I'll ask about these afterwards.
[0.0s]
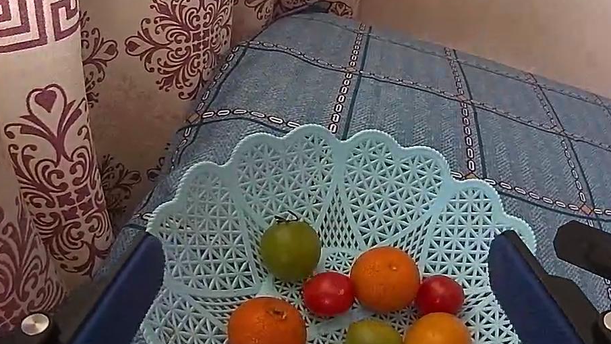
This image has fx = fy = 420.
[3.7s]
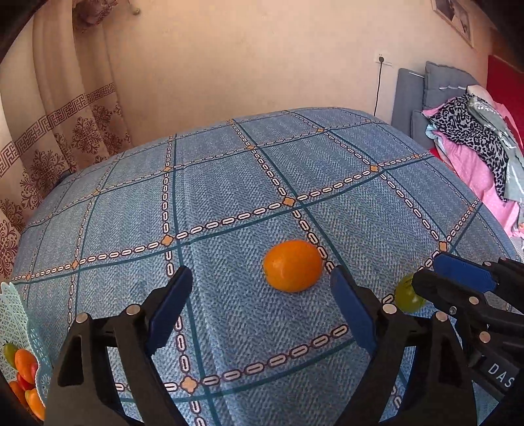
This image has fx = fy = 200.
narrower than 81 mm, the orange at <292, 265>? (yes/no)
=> yes
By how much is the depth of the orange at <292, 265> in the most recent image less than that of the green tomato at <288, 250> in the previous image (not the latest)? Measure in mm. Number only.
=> 94
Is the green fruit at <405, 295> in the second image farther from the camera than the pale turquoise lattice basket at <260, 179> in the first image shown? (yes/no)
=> no
